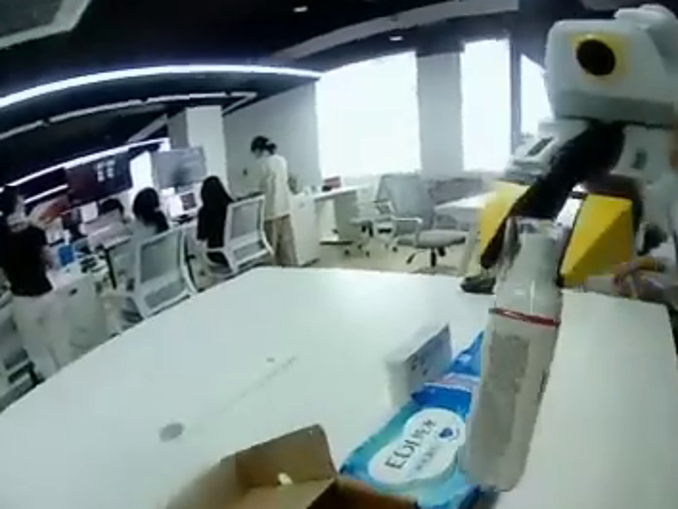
Give me the direct distance from the white table at (205,383) to the spot at pixel (276,43). Approximately 4751 mm.
Camera distance of the small white carton at (424,356)? Approximately 474 mm.
How much distance separates the camera from the spot at pixel (276,43)? Approximately 4405 mm.
How far into the scene is the blue wipes pack at (416,450), counting from the camera? Approximately 319 mm.
What distance separates the small white carton at (424,356) from the blue wipes pack at (416,450)? Approximately 166 mm.
How far from the camera would you say the spot at pixel (602,192) is? Approximately 154 mm.
